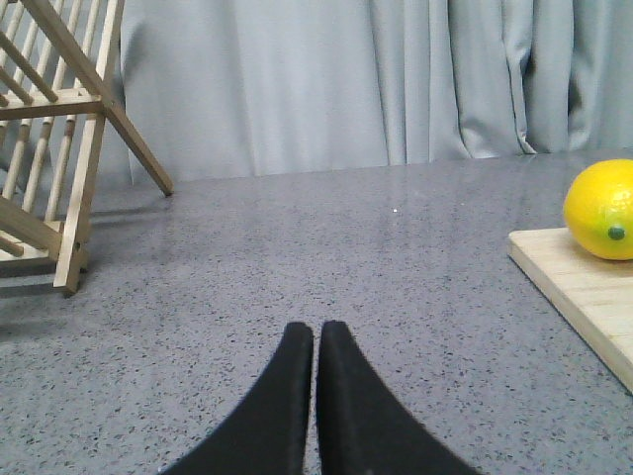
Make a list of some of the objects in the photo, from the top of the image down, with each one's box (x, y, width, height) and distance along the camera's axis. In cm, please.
white curtain: [117, 0, 516, 180], 67.2 cm
yellow fruit: [563, 158, 70, 102], 30.2 cm
wooden cutting board: [508, 229, 125, 164], 29.0 cm

